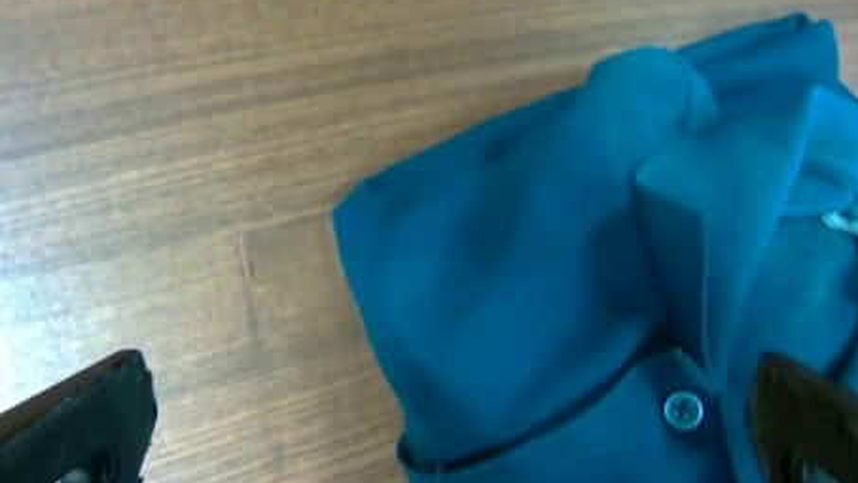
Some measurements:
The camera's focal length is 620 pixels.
### Which way should I jog the tool to line it up with the fabric @ x=688, y=220, left or right?
Hmm, right.

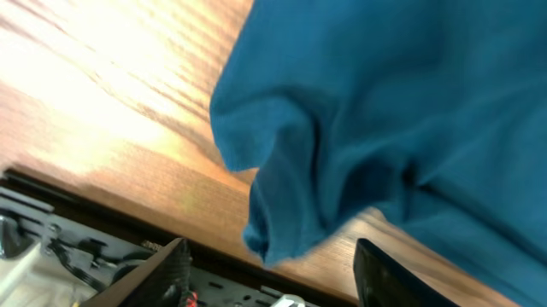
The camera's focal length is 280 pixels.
### Which way should I jog the tool to line it up with the dark garment @ x=379, y=103, left or right?
Hmm, right.

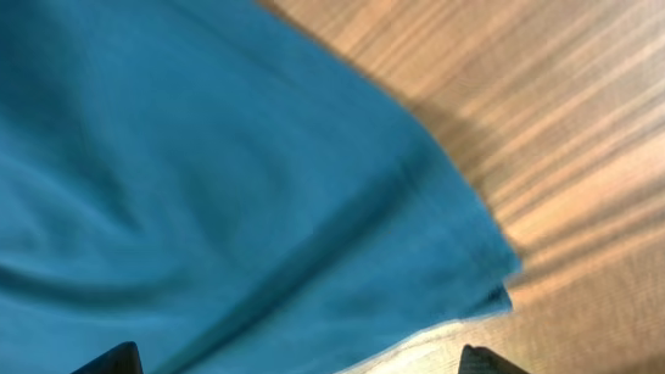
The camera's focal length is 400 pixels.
### Which way should I jog the tool to line it up with the fabric @ x=195, y=202, left or right?
Hmm, left.

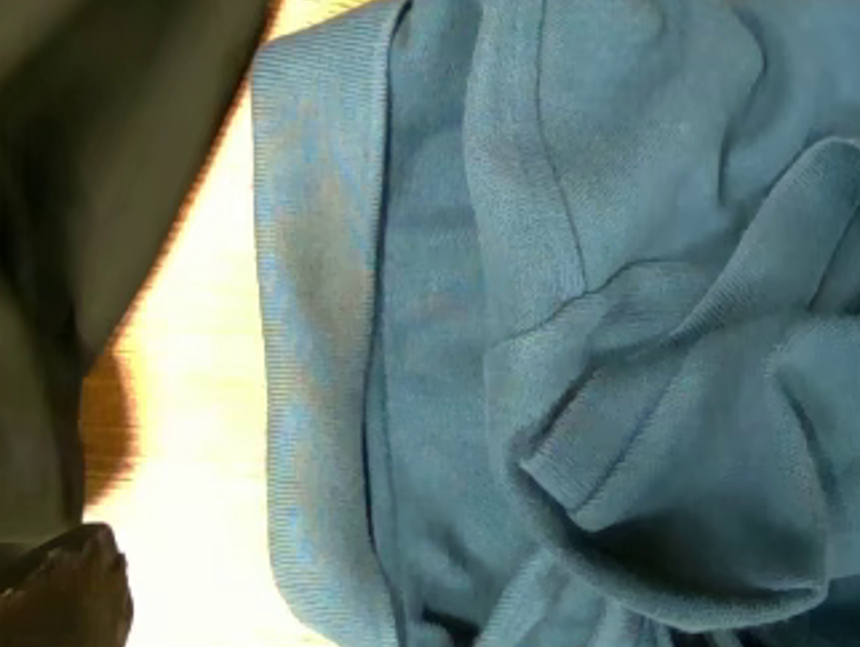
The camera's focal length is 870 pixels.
### Which way should I jog the tool to line it up with the fabric @ x=781, y=282, left or right?
Hmm, right.

